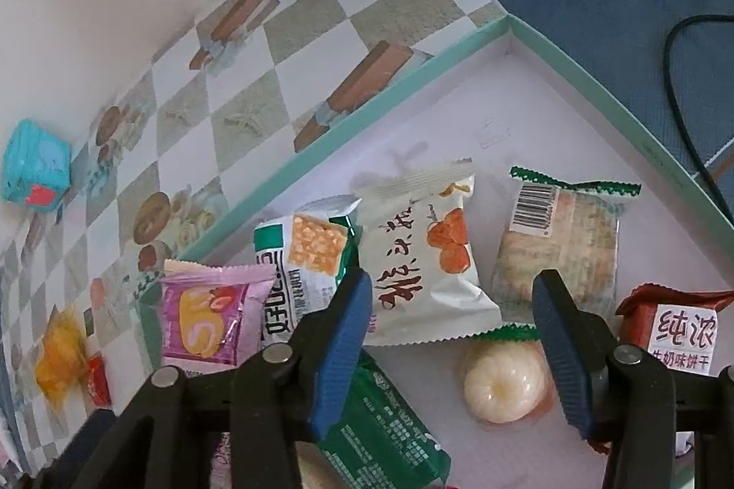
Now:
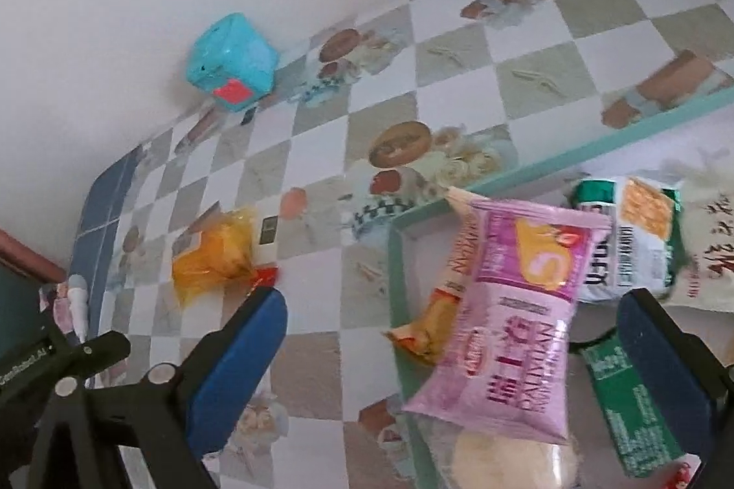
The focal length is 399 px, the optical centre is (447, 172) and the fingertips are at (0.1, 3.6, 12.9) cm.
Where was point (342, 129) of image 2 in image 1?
[115, 212]
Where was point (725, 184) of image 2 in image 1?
[415, 188]
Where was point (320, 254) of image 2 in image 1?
[122, 336]
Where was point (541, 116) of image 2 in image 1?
[244, 160]
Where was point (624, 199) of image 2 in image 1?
[294, 239]
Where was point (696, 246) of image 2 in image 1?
[371, 273]
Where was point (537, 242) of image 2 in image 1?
[193, 313]
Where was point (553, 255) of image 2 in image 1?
[205, 323]
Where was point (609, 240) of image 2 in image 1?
[282, 287]
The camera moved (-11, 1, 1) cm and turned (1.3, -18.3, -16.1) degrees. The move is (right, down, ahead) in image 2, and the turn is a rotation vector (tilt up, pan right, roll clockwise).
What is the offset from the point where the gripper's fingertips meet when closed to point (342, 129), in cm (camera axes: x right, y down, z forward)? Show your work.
In image 1: (115, 212)
Lens distortion: too large to triangulate
Depth ≈ 33.3 cm
Right of the camera ≈ -9.0 cm
Down from the camera ≈ -3.8 cm
From the fingertips = (right, down, depth) - fingertips = (-9.0, -3.8, 33.3) - (0.1, 3.6, 12.9) = (-9.1, -7.4, 20.4) cm
If I closed now, would that point be between the fingertips? no
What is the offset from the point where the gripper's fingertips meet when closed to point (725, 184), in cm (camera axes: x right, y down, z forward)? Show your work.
In image 1: (415, 188)
Lens distortion: too large to triangulate
Depth ≈ 18.3 cm
Right of the camera ≈ 15.5 cm
Down from the camera ≈ 0.7 cm
From the fingertips = (right, down, depth) - fingertips = (15.5, 0.7, 18.3) - (0.1, 3.6, 12.9) = (15.4, -2.9, 5.4) cm
If I closed now, would that point be between the fingertips? no
